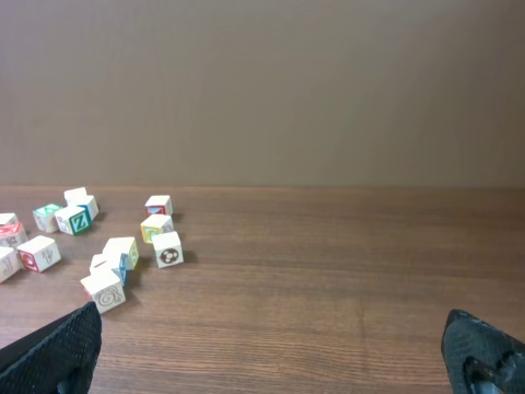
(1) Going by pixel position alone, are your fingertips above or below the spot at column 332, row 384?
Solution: Above
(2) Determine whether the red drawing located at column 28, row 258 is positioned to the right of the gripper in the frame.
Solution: No
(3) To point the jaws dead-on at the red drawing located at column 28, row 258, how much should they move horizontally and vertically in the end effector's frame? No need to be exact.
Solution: Left: 12 inches, down: 7 inches
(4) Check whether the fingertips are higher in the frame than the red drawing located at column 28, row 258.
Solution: No
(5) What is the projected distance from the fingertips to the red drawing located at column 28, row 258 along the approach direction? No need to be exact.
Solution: Approx. 11 inches
